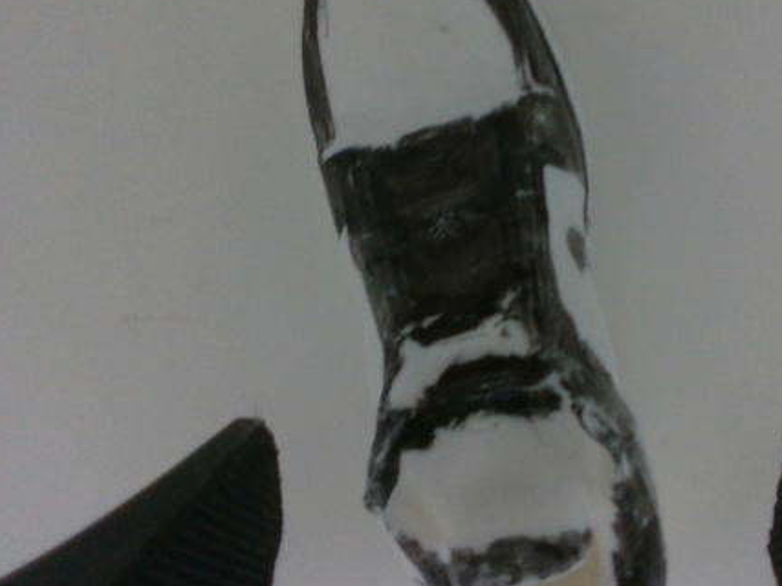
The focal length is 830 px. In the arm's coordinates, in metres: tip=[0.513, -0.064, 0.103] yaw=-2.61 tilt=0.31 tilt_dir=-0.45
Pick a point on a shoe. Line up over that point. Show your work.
Shoe: at (471, 281)
Going straight down, the gripper lands at: (543, 431)
Offset right in the image ≈ -0.015 m
Offset up in the image ≈ 0.024 m
Image right, in the arm's axes = (cos(yaw), sin(yaw)) = (cos(-2.61), sin(-2.61)) = (-0.862, -0.507)
Image up, in the arm's axes = (-sin(yaw), cos(yaw)) = (0.507, -0.862)
Move = offset right × image right + offset up × image up = -0.015 × (-0.862, -0.507) + 0.024 × (0.507, -0.862) = (0.025, -0.013) m
New position = tip + move = (0.513, -0.064) + (0.025, -0.013) = (0.538, -0.077) m
Length of the move = √(0.025² + (-0.013)²) = 0.028 m
Lined up already (within 0.02 m)? 0.028 ≥ 0.02, so no
